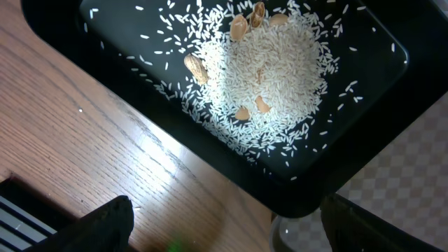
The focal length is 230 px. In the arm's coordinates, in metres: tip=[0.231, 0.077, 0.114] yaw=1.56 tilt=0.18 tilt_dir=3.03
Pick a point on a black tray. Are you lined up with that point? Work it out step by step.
Black tray: pixel (403, 87)
Where the gripper would land: (222, 126)
Offset right in the image ~ 0.157 m
Offset up in the image ~ 0.039 m
Image right, in the arm's axes = (cos(yaw), sin(yaw)) = (cos(1.56), sin(1.56)) = (0.011, 1.000)
Image up, in the arm's axes = (-sin(yaw), cos(yaw)) = (-1.000, 0.011)
Move = offset right * image right + offset up * image up = 0.157 * (0.011, 1.000) + 0.039 * (-1.000, 0.011) = (-0.037, 0.157) m
Goal = tip + move = (0.231, 0.077) + (-0.037, 0.157) = (0.194, 0.234) m
Length of the move = sqrt((-0.037)**2 + 0.157**2) = 0.161 m
Lined up (within 0.02 m)? 0.161 >= 0.02, so no
